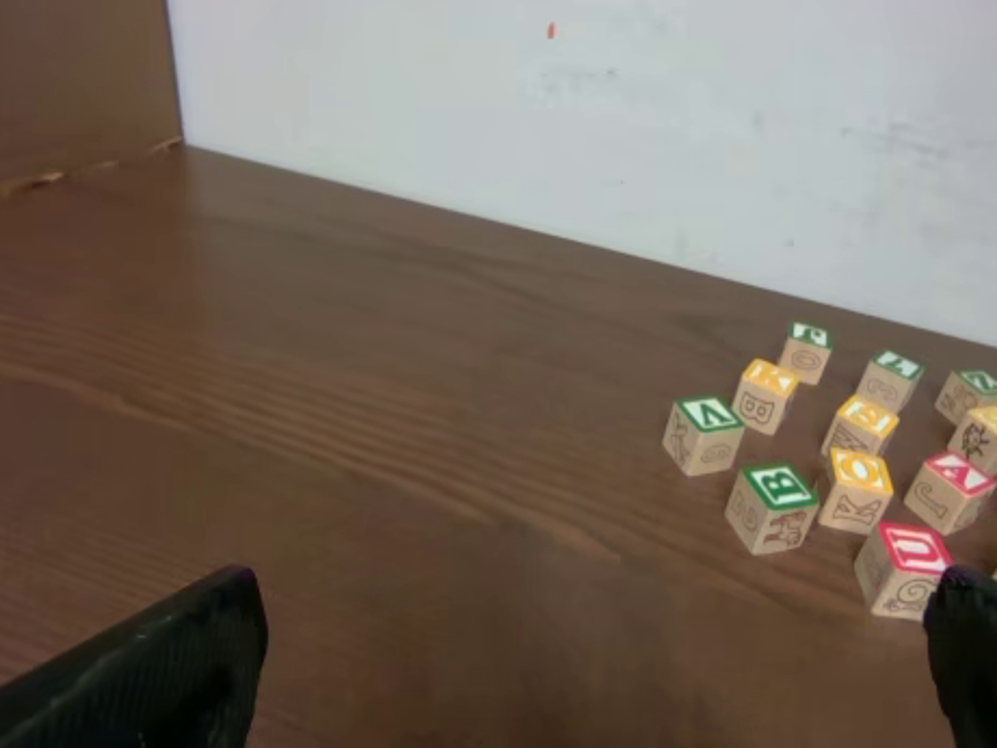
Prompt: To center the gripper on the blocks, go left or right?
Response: Right

